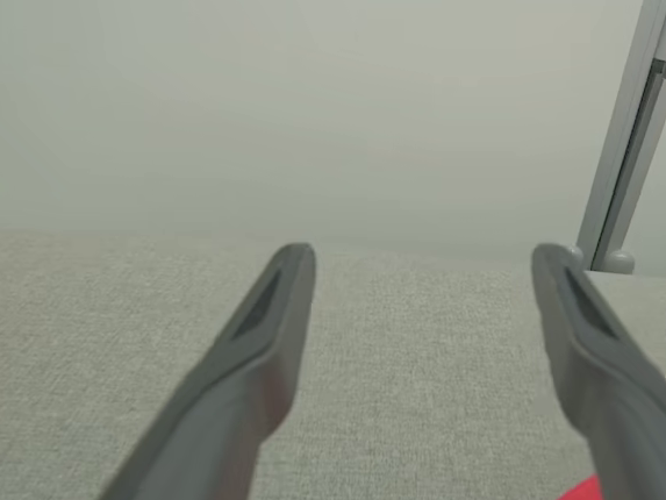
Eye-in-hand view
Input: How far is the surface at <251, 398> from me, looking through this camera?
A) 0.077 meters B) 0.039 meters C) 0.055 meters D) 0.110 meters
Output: A
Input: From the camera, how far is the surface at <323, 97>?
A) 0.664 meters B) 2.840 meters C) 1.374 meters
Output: A
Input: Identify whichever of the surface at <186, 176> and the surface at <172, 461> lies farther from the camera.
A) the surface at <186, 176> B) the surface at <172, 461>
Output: A
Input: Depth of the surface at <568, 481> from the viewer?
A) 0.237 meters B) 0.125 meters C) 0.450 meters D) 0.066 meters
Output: A
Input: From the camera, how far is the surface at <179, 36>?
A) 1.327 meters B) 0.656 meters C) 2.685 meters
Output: B
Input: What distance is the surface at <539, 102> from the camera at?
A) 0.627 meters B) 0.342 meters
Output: A
